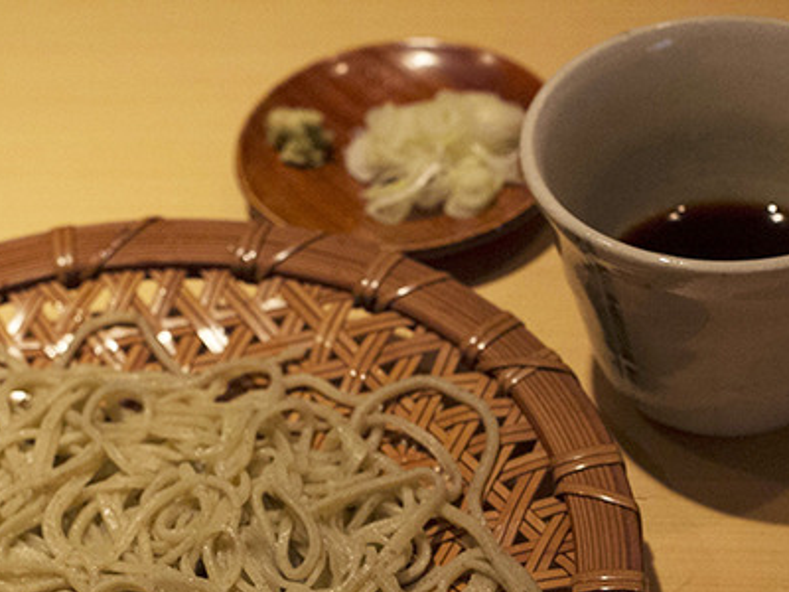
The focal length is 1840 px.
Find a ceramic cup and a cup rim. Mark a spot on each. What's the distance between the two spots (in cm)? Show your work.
Ceramic cup: at (726, 152), depth ≈ 39.2 cm
Cup rim: at (728, 265), depth ≈ 33.2 cm
Offset in the image plane ≈ 3.1 cm
Depth offset = 39.2 - 33.2 = 6.0 cm
Straight-line distance = √(offset in the image plane² + depth offset²) = √(3.1² + 6.0²) = 6.8 cm
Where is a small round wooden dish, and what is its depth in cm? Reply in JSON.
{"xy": [344, 121], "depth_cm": 47.0}
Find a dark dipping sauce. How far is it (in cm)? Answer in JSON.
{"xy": [728, 231], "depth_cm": 38.5}
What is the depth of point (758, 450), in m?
0.389
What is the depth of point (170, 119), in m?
0.498
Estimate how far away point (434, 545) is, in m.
0.359
